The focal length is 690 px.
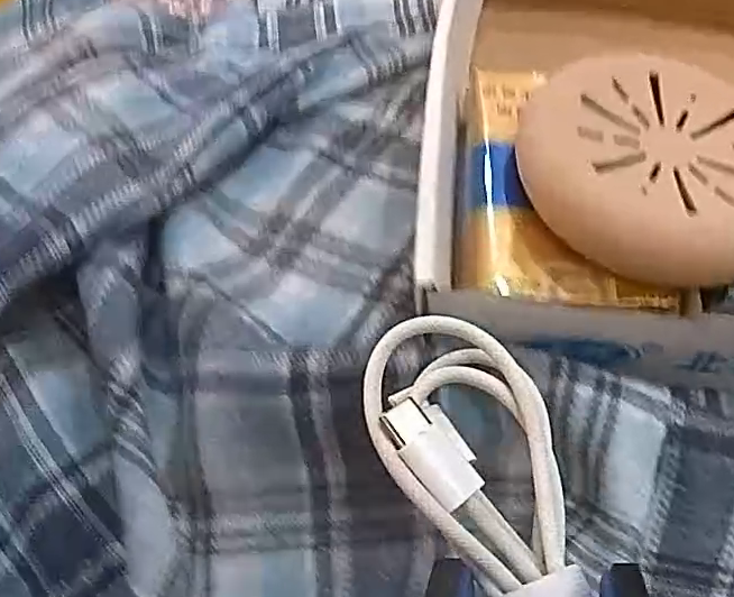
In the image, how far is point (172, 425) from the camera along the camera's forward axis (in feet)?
0.537

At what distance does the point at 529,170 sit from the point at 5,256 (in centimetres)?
14.2

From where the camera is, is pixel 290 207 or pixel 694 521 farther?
pixel 290 207

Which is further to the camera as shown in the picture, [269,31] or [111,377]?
[269,31]

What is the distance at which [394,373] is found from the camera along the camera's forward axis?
14.8 centimetres

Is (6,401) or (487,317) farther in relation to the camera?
(6,401)

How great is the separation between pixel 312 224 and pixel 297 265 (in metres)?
0.016

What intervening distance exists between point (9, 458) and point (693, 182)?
0.196m

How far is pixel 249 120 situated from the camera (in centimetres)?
22.5

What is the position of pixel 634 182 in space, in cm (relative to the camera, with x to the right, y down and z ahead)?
(6.6, -3.1, 16.3)

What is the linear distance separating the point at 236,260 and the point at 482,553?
0.121 metres

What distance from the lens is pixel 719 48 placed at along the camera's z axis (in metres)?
0.247

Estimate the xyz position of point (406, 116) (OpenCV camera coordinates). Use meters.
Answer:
(0.012, -0.065, 0.242)

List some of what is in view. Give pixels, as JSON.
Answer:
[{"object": "coiled white cable", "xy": [459, 465]}]

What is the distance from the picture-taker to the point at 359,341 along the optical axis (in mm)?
190

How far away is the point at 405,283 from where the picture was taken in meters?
0.200

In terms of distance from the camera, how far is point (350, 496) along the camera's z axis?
0.529 feet

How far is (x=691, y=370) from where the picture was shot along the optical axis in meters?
0.159
